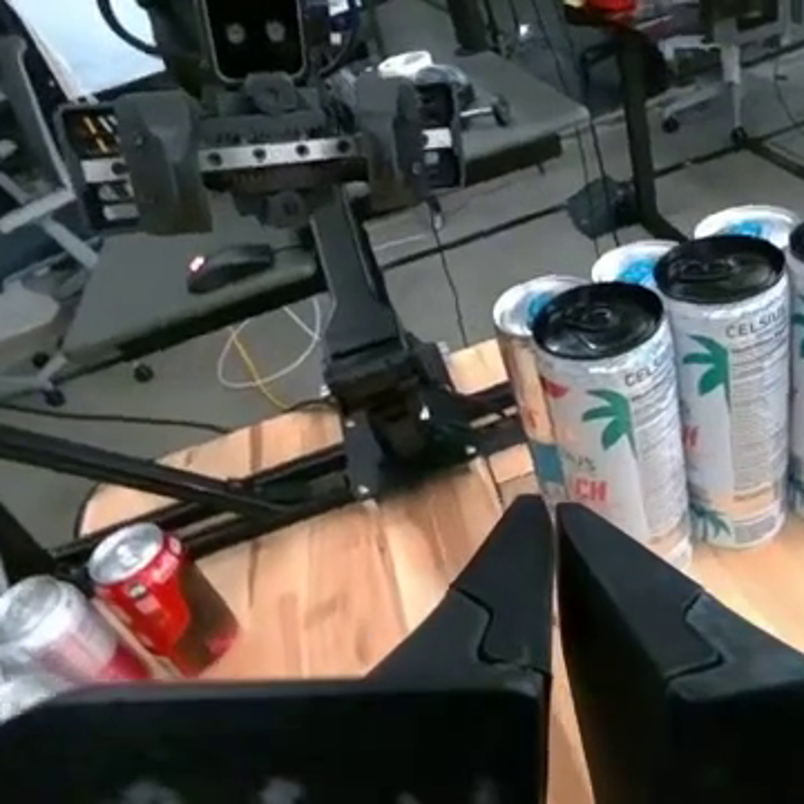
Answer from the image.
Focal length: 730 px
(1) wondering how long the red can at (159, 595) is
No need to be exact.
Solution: 13 cm
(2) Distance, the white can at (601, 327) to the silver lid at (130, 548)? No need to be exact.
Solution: 42 cm
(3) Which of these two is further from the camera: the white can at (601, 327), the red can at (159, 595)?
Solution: The red can
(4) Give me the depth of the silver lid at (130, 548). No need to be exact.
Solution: 53 cm
